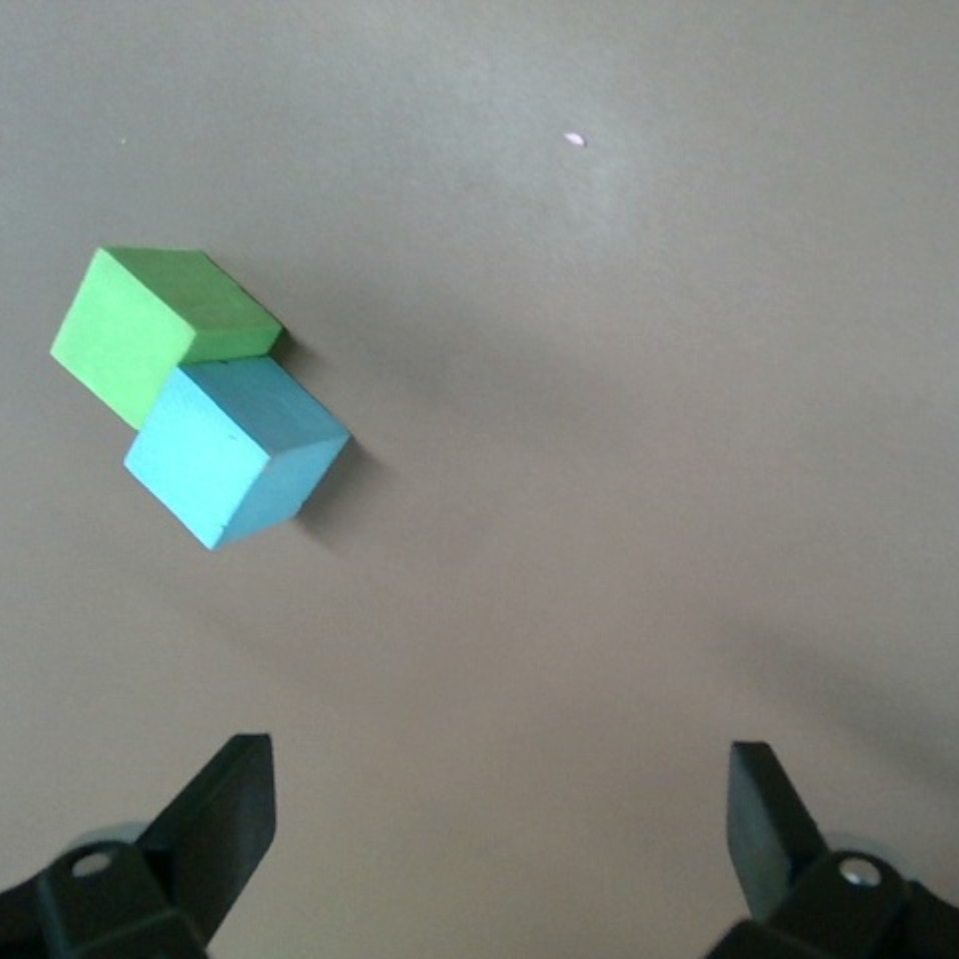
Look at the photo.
- the light blue block depth (cm): 33.0
- object width the light blue block (cm): 8.5
- viewer distance to the green cube (cm): 33.0
